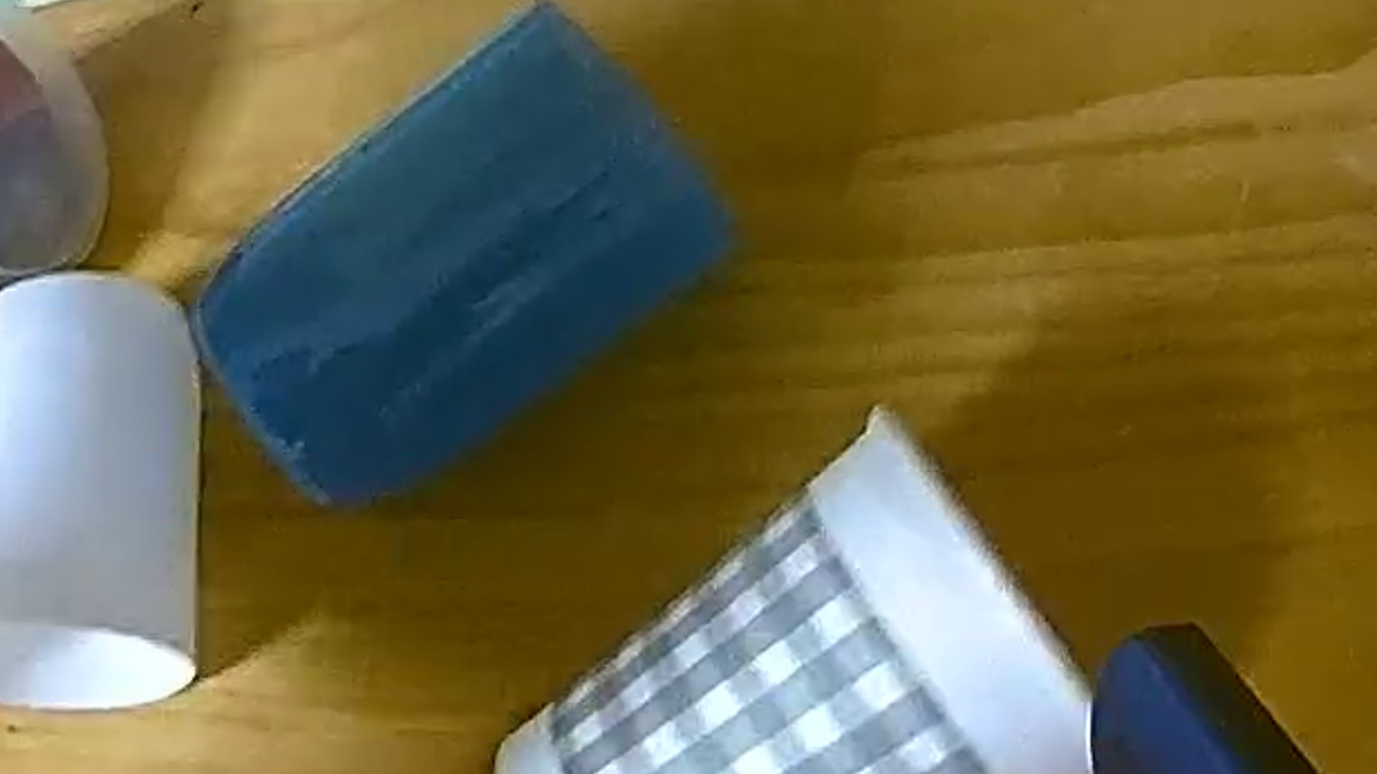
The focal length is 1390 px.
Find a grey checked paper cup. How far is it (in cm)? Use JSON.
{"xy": [856, 696], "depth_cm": 18.6}
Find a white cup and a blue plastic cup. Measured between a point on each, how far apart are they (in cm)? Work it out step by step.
White cup: at (59, 555), depth: about 26.7 cm
Blue plastic cup: at (471, 251), depth: about 26.7 cm
Difference across the image: about 10.5 cm
Depth difference = 26.7 - 26.7 = 0.0 cm
Straight-line distance = sqrt(difference across the image^2 + depth difference^2) = sqrt(10.5^2 + 0.0^2) = 10.5 cm
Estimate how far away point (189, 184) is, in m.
0.385
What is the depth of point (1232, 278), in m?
0.259
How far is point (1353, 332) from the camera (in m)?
0.242
